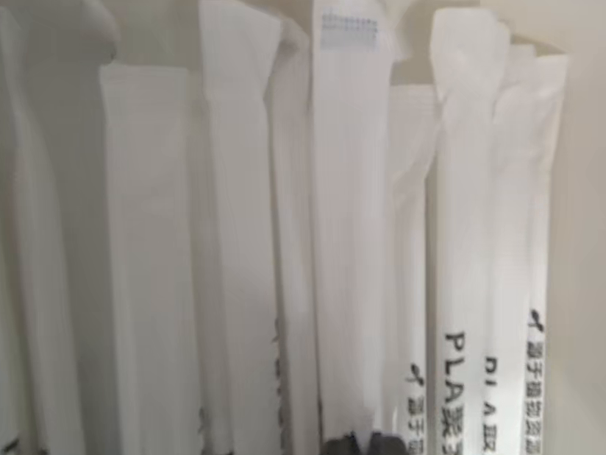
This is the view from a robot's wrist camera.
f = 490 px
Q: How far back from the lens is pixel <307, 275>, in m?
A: 0.106m
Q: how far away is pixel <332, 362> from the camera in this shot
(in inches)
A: 4.2in
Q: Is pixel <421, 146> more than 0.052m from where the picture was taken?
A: Yes
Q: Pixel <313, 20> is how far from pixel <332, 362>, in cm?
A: 6.6cm
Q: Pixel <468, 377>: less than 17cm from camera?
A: Yes
